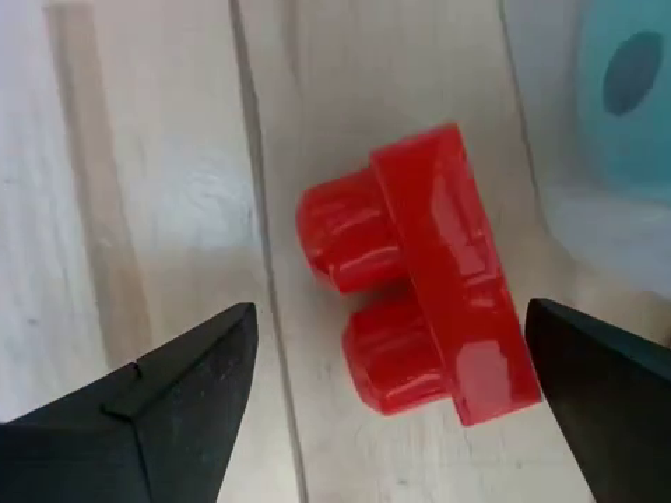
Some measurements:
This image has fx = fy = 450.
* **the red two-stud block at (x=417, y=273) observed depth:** 4 inches
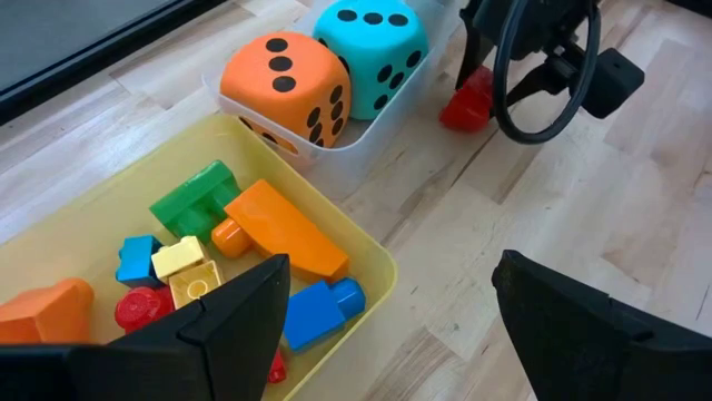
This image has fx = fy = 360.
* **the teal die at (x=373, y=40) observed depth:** 11 inches
